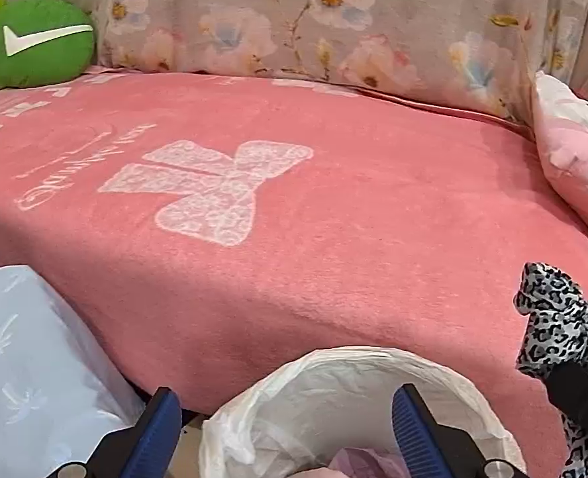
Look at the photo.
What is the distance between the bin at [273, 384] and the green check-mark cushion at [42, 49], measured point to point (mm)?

about 1116 millimeters

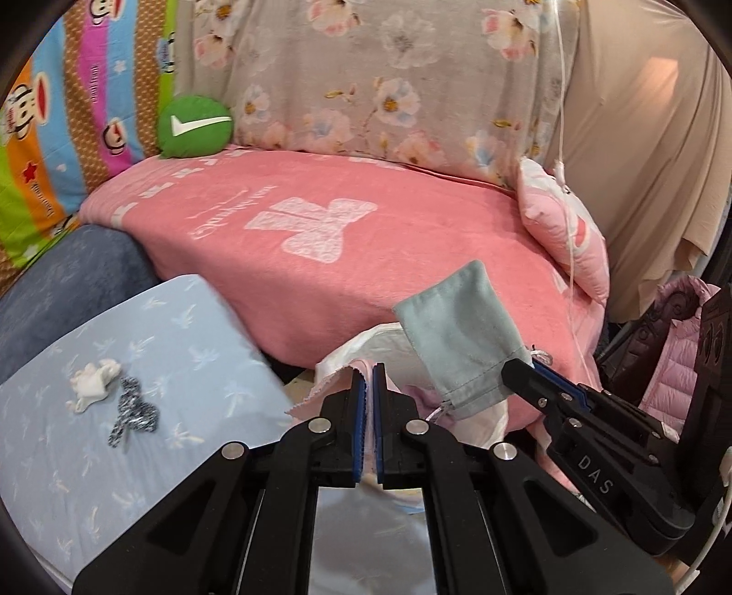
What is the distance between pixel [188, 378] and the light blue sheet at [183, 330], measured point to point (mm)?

about 91 millimeters

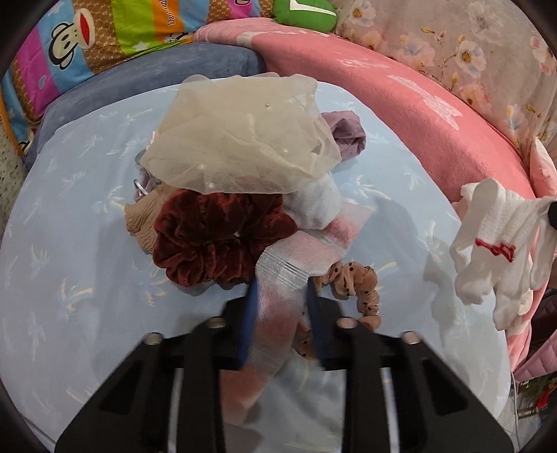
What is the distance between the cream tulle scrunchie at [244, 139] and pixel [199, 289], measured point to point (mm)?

about 99 millimeters

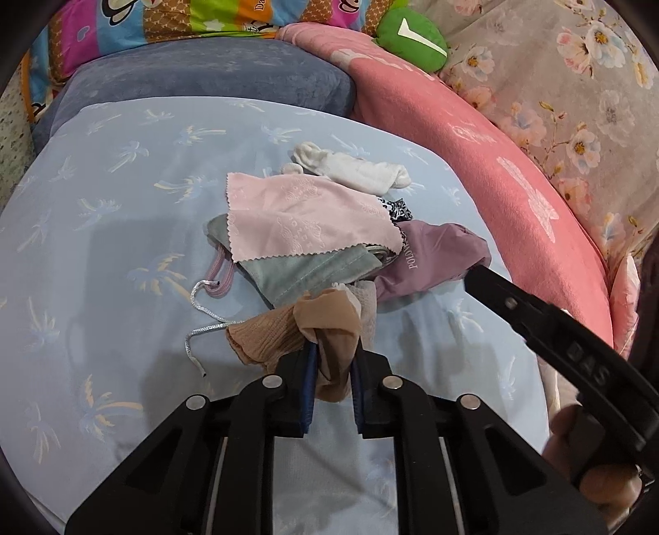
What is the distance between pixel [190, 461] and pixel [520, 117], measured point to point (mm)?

about 1219 millimeters

